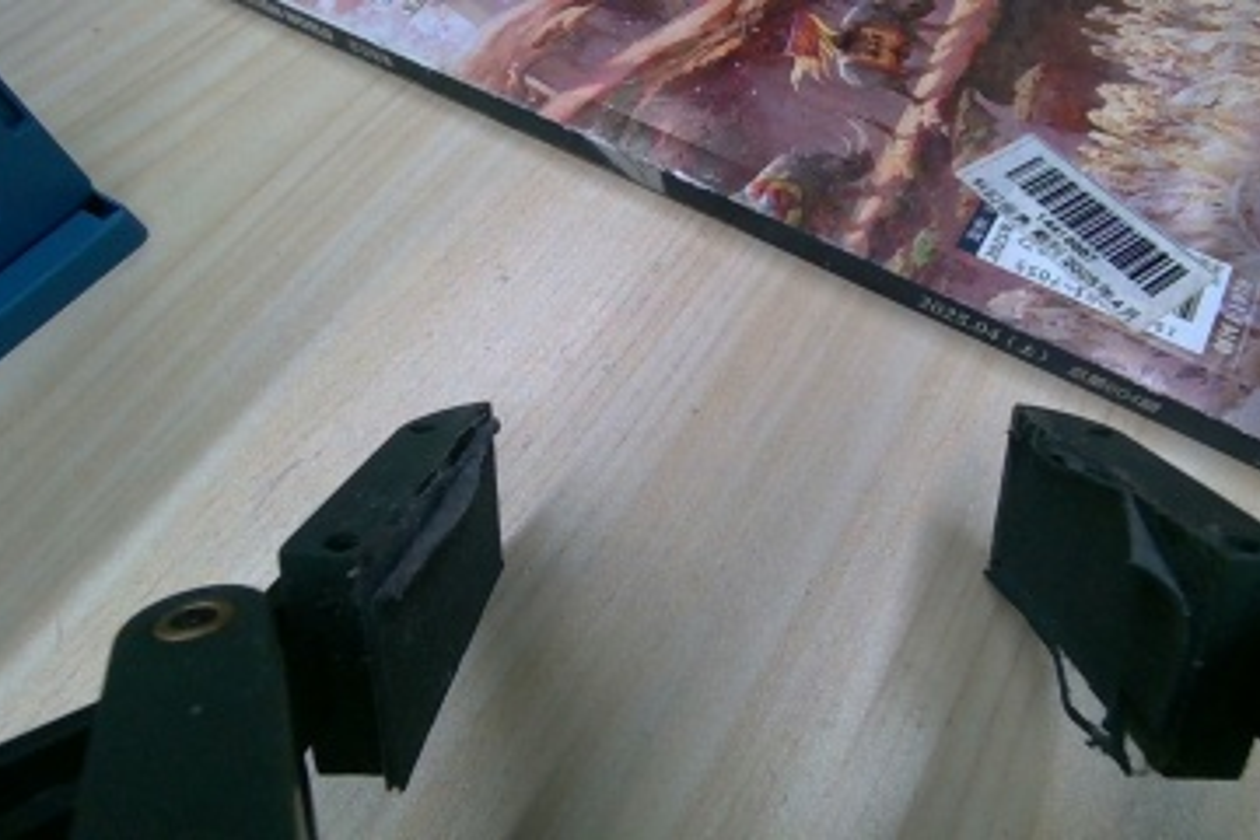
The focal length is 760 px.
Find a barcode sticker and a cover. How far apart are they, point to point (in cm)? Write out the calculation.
Barcode sticker: pixel (1104, 246), depth ≈ 12.4 cm
Cover: pixel (1212, 120), depth ≈ 13.9 cm
Gap across the image ≈ 3.9 cm
Depth gap = 13.9 - 12.4 = 1.5 cm
Total distance = √(gap across the image² + depth gap²) = √(3.9² + 1.5²) = 4.2 cm
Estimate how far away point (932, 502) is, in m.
0.11
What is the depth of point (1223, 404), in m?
0.11
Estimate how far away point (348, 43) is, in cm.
15.5
